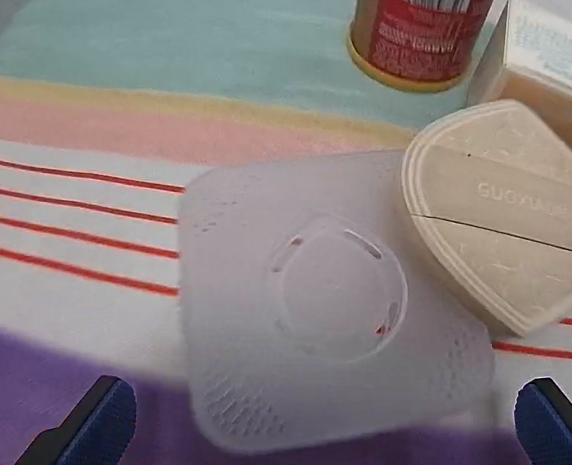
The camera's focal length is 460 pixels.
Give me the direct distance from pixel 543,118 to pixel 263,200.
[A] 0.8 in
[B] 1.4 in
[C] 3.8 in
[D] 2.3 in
C
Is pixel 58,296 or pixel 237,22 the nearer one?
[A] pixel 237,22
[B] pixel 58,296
B
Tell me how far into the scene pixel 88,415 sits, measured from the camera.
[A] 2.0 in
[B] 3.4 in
B
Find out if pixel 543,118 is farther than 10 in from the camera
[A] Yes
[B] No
B
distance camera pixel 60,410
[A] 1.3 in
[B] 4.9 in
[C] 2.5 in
B
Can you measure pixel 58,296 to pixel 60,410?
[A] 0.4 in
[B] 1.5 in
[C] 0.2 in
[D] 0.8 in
B
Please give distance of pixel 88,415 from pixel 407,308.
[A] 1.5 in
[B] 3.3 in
B
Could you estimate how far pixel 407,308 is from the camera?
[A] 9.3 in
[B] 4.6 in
B
